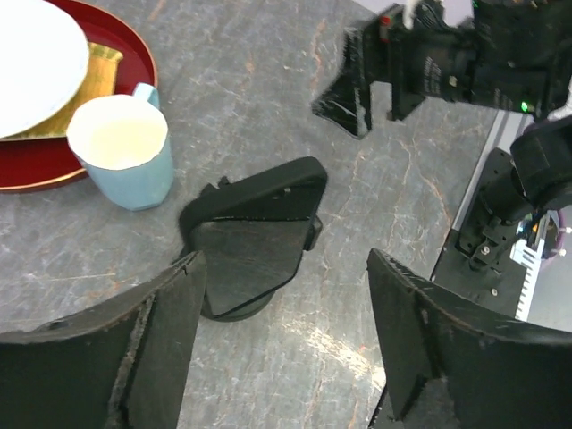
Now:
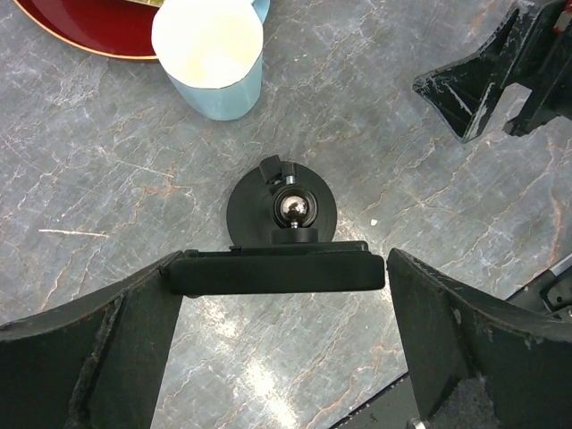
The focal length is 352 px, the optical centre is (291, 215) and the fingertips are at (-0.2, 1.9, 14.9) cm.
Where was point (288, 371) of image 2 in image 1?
[294, 412]
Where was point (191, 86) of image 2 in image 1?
[115, 169]
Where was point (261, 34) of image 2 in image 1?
[163, 120]
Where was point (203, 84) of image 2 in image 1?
[125, 166]
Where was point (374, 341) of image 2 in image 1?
[357, 345]
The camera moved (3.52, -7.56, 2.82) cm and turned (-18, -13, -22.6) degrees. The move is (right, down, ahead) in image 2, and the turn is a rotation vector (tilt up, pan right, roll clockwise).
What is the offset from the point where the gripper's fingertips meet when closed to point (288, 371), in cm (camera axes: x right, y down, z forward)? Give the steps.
In image 1: (294, 412)
Lens distortion: small
With the camera's turn undone = (294, 412) rotated by (18, 13, 22.6) degrees = (320, 290)
Shift in y = 290 - 371 = -81 px
Pixels from centre = 290 - 215 = 75 px
Depth = (focal length * move down - pixels from centre * move ahead) / shift = (352 * (-7.56) - 75 * 2.82) / (-81) = (-2661.12 - 211.5) / (-81) = -2872.62 / (-81) = 35.5 cm
Right of the camera = (x - centre x) * depth / focal length = (288 - 291) * 35.5 / 352 = -0.3 cm
Down from the camera = (y - centre y) * depth / focal length = (371 - 215) * 35.5 / 352 = 15.7 cm
From the fingertips = (right, down, depth) - fingertips = (-0.3, 15.7, 35.5) - (-0.2, 1.9, 14.9) = (-0.1, 13.8, 20.6) cm
Between the fingers? no
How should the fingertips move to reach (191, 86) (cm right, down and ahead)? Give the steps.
In image 1: (115, 169)
Lens distortion: small
With the camera's turn undone = (115, 169) rotated by (18, 13, 22.6) degrees = (244, 4)
Shift in y = 4 - 86 = -82 px
Pixels from centre = 4 - 215 = -211 px
Depth = (focal length * move down - pixels from centre * move ahead) / shift = (352 * (-7.56) - (-211) * 2.82) / (-82) = (-2661.12 - (-595.02)) / (-82) = -2066.1 / (-82) = 25.2 cm
Right of the camera = (x - centre x) * depth / focal length = (191 - 291) * 25.2 / 352 = -7.2 cm
Down from the camera = (y - centre y) * depth / focal length = (86 - 215) * 25.2 / 352 = -9.2 cm
From the fingertips = (right, down, depth) - fingertips = (-7.2, -9.2, 25.2) - (-0.2, 1.9, 14.9) = (-7.0, -11.1, 10.3) cm
Between the fingers? no
